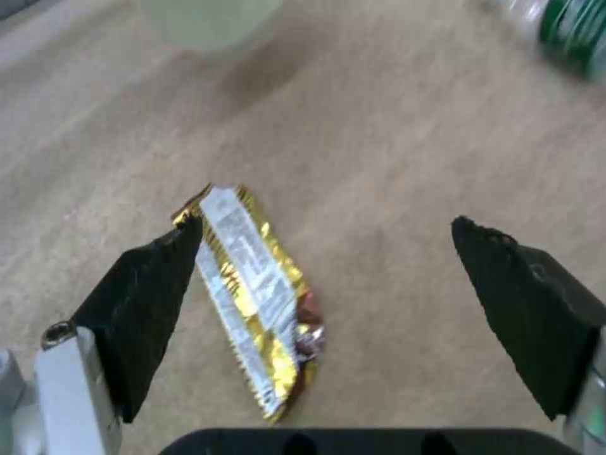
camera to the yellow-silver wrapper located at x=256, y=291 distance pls 0.259 meters
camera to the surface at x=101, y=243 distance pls 0.323 meters
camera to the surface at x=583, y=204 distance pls 0.245 meters
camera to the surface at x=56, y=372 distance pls 0.061 meters
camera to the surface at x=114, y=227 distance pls 0.329 meters
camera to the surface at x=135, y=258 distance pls 0.089 meters
